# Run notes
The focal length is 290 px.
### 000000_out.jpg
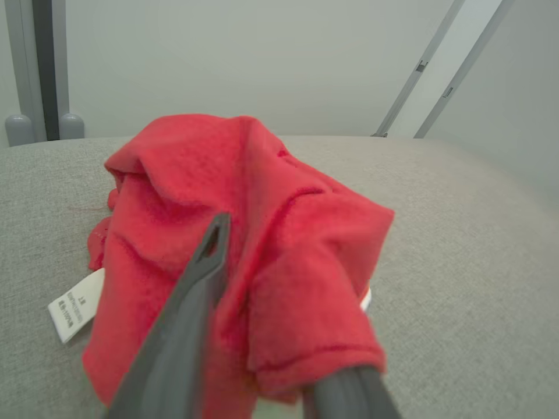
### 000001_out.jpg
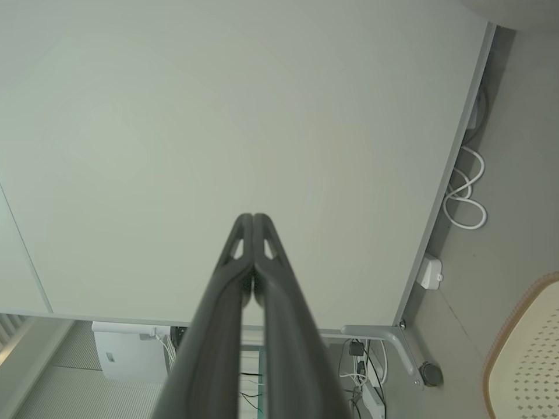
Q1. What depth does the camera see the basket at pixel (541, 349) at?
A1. 44.7cm

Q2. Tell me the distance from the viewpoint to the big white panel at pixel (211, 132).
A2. 65.5cm

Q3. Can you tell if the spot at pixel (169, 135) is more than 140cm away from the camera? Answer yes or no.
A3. no

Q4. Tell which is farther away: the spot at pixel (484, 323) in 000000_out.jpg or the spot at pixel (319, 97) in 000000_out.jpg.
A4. the spot at pixel (319, 97) in 000000_out.jpg

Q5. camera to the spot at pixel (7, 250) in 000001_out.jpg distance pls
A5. 79.3cm

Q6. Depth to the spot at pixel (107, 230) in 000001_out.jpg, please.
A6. 76.9cm

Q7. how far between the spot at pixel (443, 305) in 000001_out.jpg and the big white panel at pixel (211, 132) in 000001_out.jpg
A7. 79.8cm

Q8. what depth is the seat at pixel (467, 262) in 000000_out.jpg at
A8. 27.5cm

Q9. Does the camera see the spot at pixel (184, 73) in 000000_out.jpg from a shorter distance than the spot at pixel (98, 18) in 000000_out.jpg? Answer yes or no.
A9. no

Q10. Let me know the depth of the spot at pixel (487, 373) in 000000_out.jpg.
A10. 18.5cm

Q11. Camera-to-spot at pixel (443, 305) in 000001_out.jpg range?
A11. 84.5cm

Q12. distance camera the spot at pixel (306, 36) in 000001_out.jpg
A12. 57.4cm

